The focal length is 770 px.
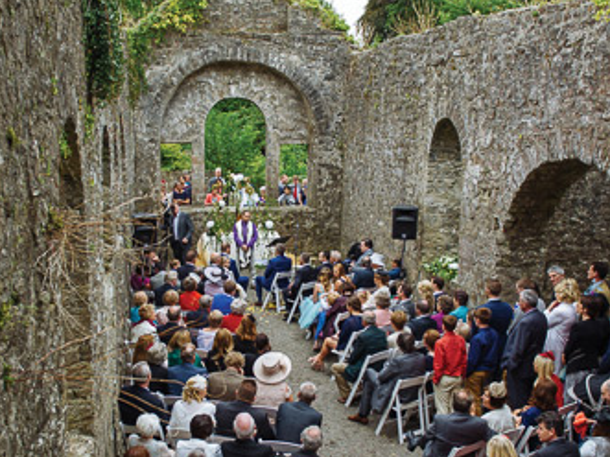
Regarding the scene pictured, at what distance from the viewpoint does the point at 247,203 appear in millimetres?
16899

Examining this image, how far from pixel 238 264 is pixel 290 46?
514cm

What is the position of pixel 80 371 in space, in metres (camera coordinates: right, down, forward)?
(-1.32, 0.84, 4.44)

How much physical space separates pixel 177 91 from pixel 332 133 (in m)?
3.56

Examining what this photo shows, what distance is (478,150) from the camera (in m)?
10.5

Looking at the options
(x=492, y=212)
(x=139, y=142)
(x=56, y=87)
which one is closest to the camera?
(x=56, y=87)

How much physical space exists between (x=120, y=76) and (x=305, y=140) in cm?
1152

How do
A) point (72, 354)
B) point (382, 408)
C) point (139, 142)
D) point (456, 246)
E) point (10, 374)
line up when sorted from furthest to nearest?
point (139, 142) > point (456, 246) > point (382, 408) > point (72, 354) > point (10, 374)

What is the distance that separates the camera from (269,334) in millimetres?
12164

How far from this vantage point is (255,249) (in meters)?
15.9

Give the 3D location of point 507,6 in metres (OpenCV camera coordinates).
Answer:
(3.97, -4.36, 15.60)

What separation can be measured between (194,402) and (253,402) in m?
0.67

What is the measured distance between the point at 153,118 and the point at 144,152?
0.75 meters

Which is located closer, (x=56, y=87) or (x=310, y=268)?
(x=56, y=87)

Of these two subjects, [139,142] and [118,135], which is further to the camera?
[139,142]

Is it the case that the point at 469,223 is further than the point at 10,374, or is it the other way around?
the point at 469,223

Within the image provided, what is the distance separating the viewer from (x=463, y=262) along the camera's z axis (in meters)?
11.1

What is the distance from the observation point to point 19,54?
314 cm

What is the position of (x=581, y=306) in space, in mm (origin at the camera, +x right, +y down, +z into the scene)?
(2611, 747, 7423)

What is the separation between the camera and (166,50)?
54.8ft

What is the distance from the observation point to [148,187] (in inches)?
619

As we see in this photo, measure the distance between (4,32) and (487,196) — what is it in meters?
8.15

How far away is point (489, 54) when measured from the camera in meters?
10.1
